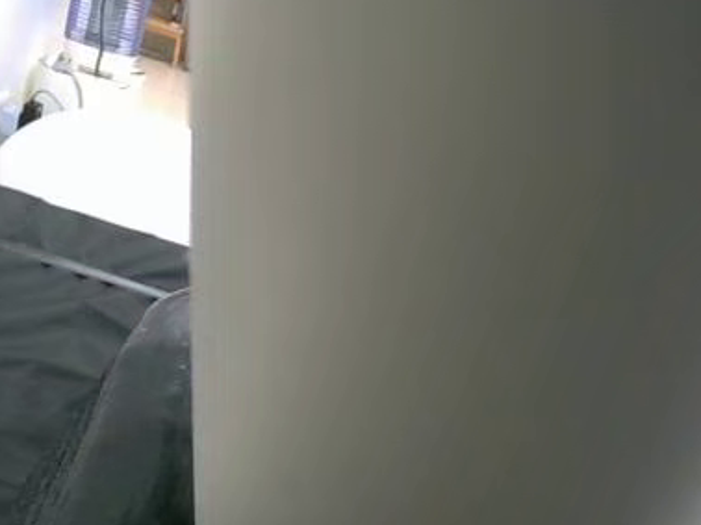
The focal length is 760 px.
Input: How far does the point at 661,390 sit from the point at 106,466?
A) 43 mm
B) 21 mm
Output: A
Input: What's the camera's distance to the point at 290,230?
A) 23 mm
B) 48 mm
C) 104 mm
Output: B
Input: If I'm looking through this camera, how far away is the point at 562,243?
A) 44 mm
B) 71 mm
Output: A
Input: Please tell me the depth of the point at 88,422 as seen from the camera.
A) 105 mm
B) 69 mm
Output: B
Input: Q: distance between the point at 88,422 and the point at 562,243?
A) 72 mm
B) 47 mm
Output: B
